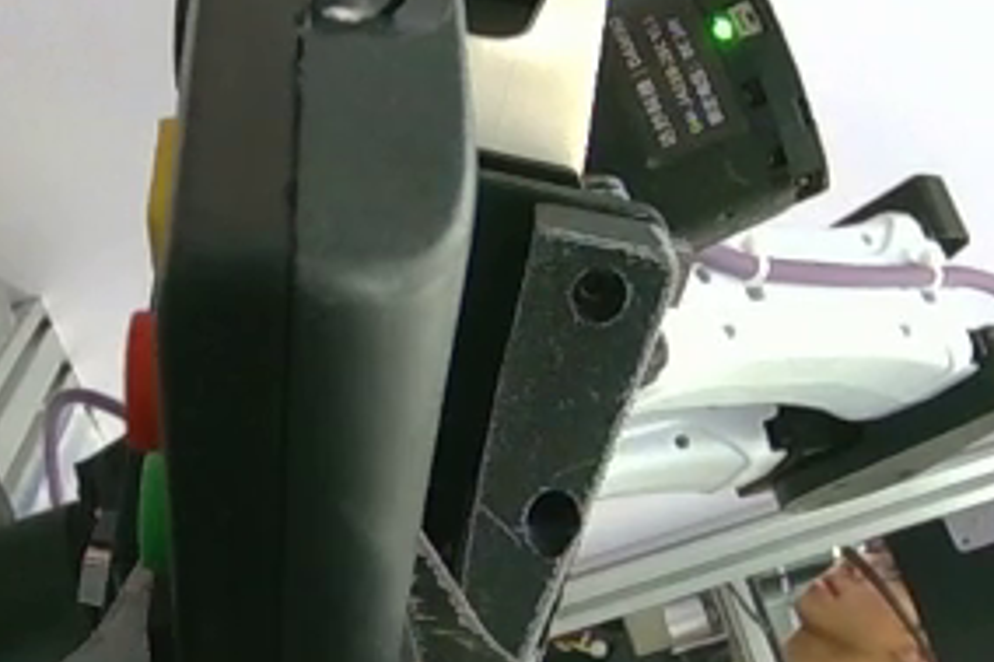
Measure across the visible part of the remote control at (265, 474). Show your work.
Physical size ≈ 1.3 cm
Edge pixels: (170, 464), (425, 492)
Size in pixels = √((425 − 170)² + (492 − 464)²) = 257 px
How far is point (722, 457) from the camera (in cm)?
52.0
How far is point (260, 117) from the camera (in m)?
0.063
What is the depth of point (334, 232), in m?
0.059
